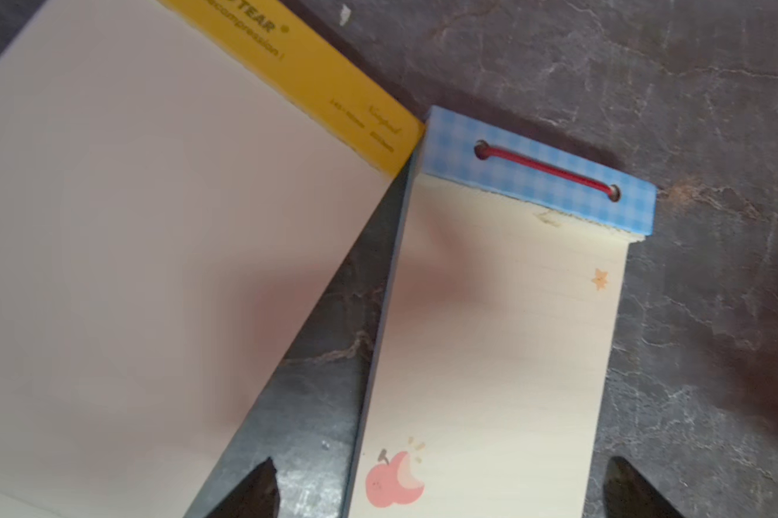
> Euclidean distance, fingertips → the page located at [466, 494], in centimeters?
5
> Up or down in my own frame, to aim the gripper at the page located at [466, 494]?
down
